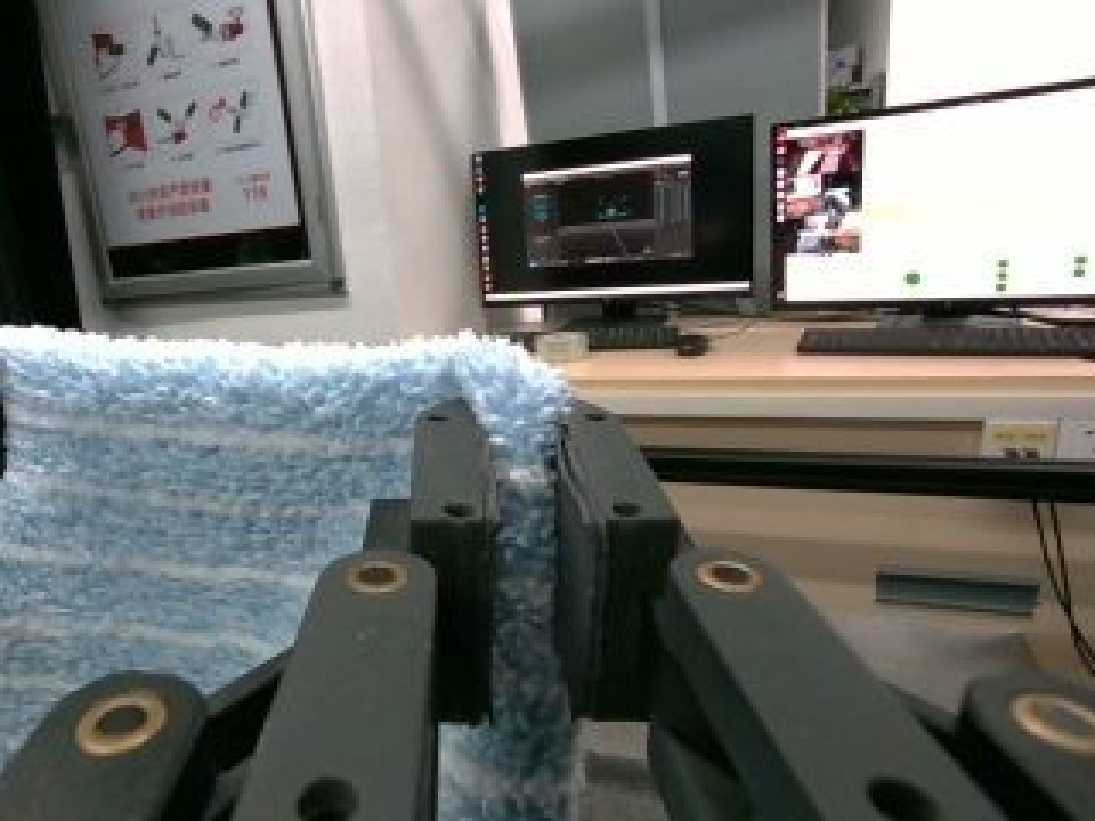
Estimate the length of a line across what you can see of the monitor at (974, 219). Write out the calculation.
Actual size ≈ 36.7 cm
Edge pixels: (965, 96), (982, 311)
Apparent size = √((982 − 965)² + (311 − 96)²) = 216 px
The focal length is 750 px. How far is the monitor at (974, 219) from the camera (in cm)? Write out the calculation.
Distance from the camera = focal length × actual size / apparent size = 750 × 36.7 / 216 = 127.4 cm
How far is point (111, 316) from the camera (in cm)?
170.2
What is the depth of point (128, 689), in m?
0.058
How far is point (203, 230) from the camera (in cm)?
152.6
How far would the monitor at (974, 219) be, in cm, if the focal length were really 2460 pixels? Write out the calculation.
Distance from the camera = focal length × actual size / apparent size = 2460 × 36.7 / 216 = 418.0 cm
